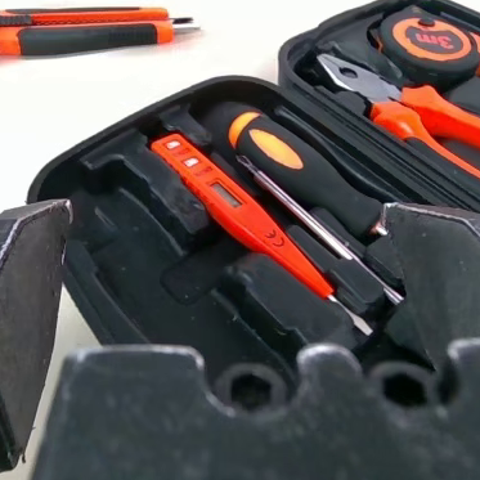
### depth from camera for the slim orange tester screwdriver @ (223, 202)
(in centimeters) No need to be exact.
22 centimeters.

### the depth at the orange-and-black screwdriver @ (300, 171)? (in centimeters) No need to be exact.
It's about 23 centimeters away.

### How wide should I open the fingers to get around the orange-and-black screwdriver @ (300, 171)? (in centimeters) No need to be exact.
Best guess: 2 centimeters.

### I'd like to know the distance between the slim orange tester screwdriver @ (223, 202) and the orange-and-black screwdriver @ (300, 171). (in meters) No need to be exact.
About 0.04 meters apart.

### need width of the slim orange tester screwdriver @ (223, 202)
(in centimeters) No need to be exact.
My estimate is 2 centimeters.

